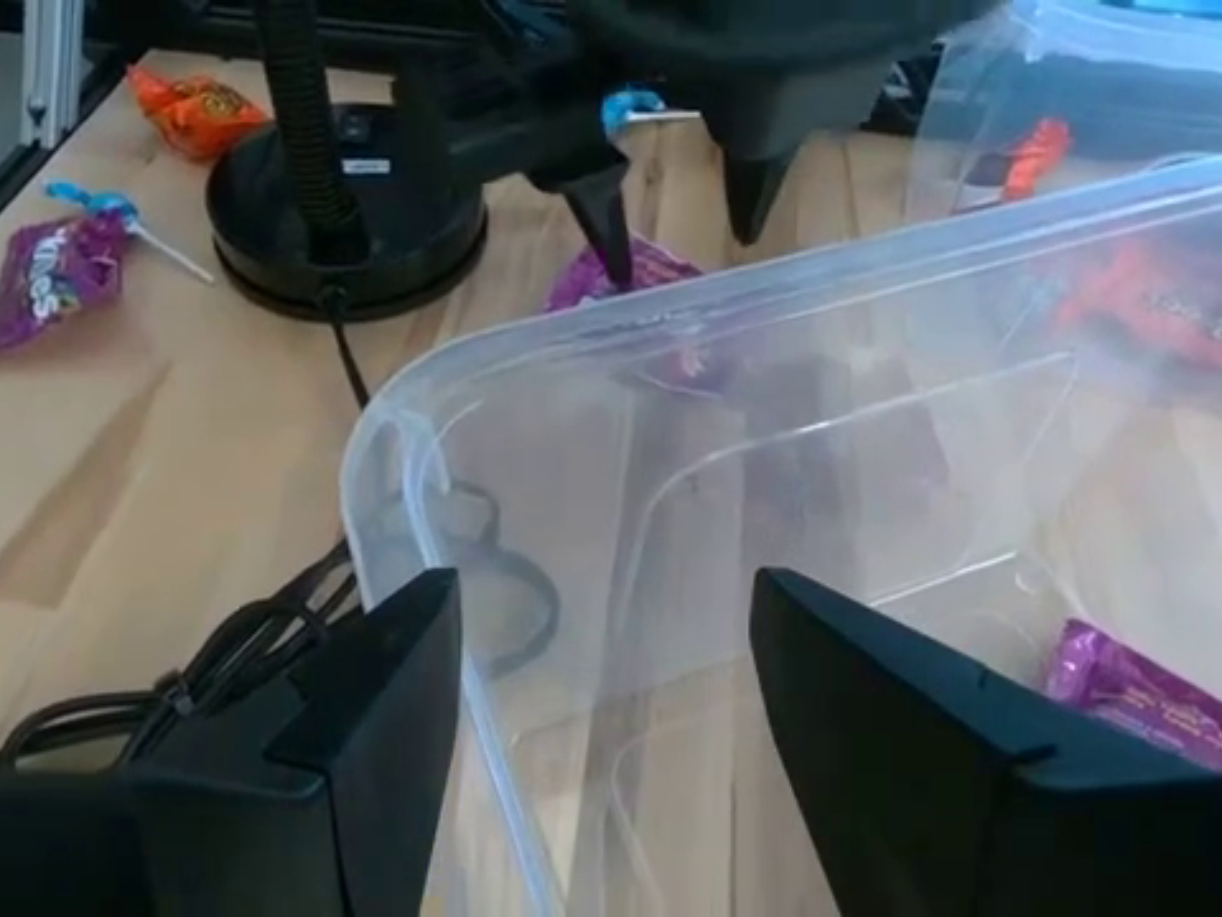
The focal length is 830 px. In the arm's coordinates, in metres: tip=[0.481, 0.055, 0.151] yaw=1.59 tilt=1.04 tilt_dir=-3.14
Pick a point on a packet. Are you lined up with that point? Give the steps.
Packet: pixel (1111, 683)
Spot straight below the gripper: (563, 876)
Offset right in the image ≈ 0.170 m
Offset up in the image ≈ 0.052 m
Image right, in the arm's axes = (cos(yaw), sin(yaw)) = (cos(1.59), sin(1.59)) = (-0.019, 1.000)
Image up, in the arm's axes = (-sin(yaw), cos(yaw)) = (-1.000, -0.019)
Move = offset right × image right + offset up × image up = 0.170 × (-0.019, 1.000) + 0.052 × (-1.000, -0.019) = (-0.055, 0.169) m
Goal = tip + move = (0.481, 0.055) + (-0.055, 0.169) = (0.426, 0.224) m
Distance to move = √((-0.055)² + 0.169²) = 0.178 m
Lined up (within 0.02 m)? 0.178 ≥ 0.02, so no
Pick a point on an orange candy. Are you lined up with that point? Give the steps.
Orange candy: pixel (204, 115)
Spot straight below the gripper: (563, 876)
Offset right in the image ≈ -0.176 m
Offset up in the image ≈ 0.339 m
Image right, in the arm's axes = (cos(yaw), sin(yaw)) = (cos(1.59), sin(1.59)) = (-0.019, 1.000)
Image up, in the arm's axes = (-sin(yaw), cos(yaw)) = (-1.000, -0.019)
Move = offset right × image right + offset up × image up = -0.176 × (-0.019, 1.000) + 0.339 × (-1.000, -0.019) = (-0.336, -0.182) m
Goal = tip + move = (0.481, 0.055) + (-0.336, -0.182) = (0.145, -0.127) m
Distance to move = √((-0.336)² + (-0.182)²) = 0.382 m
Lined up (within 0.02 m)? 0.382 ≥ 0.02, so no
